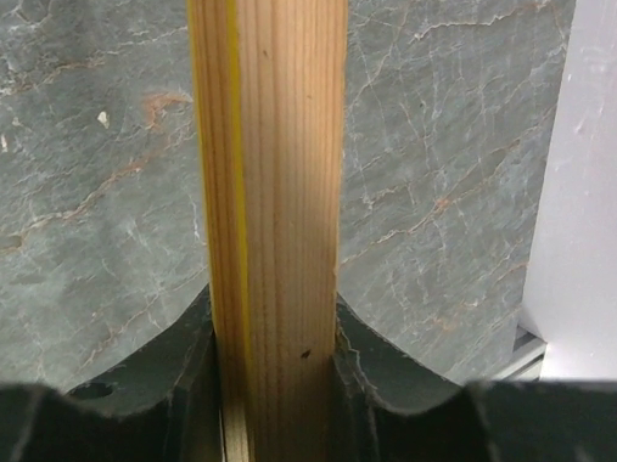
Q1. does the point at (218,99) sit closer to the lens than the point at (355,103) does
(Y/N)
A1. Y

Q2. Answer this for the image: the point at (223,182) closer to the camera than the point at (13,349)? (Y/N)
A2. Y

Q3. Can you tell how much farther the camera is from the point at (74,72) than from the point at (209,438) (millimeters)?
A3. 78mm

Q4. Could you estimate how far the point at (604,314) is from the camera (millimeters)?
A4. 407mm

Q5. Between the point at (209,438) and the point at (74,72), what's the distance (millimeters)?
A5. 133mm

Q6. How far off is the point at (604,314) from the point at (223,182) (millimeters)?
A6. 409mm

